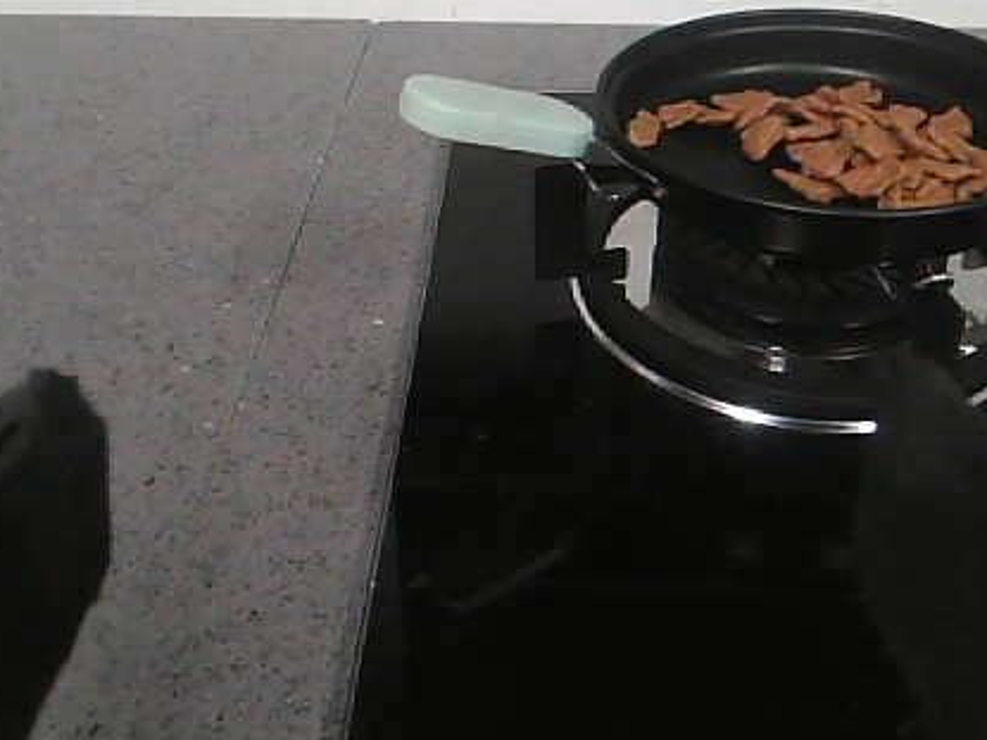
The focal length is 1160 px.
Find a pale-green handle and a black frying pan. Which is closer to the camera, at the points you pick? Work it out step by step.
Pale-green handle: at (445, 108), depth ≈ 35.0 cm
Black frying pan: at (788, 51), depth ≈ 48.4 cm
Comparison: 35.0 < 48.4
Closer: pale-green handle
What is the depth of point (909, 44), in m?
0.470
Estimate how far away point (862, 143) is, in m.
0.403
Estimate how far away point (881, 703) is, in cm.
31.1
